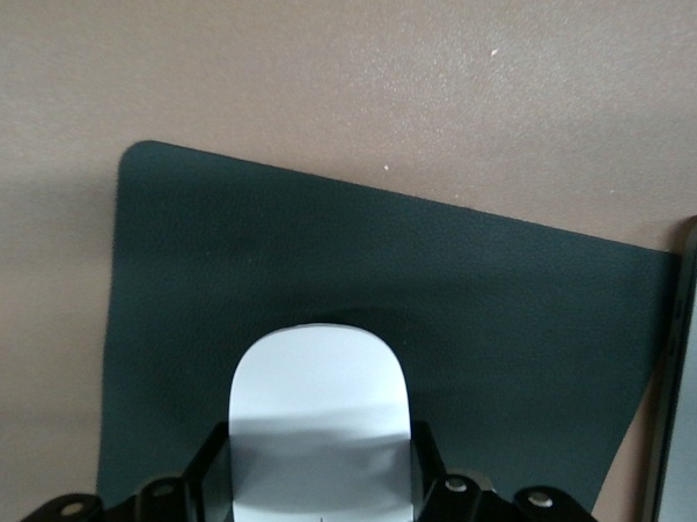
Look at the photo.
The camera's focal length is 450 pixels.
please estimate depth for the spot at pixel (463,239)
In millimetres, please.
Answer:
About 161 mm.
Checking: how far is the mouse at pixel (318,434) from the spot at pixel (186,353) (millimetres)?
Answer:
About 62 mm.
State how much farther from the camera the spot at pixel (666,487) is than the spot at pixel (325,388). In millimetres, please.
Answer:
About 40 mm.
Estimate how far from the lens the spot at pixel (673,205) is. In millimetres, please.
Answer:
About 159 mm.
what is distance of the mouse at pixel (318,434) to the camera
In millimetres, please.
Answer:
About 142 mm.
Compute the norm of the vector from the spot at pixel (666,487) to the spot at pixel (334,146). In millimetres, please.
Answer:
About 193 mm.
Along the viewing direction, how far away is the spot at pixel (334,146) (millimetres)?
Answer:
About 152 mm.
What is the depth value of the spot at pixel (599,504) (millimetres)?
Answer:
About 191 mm.
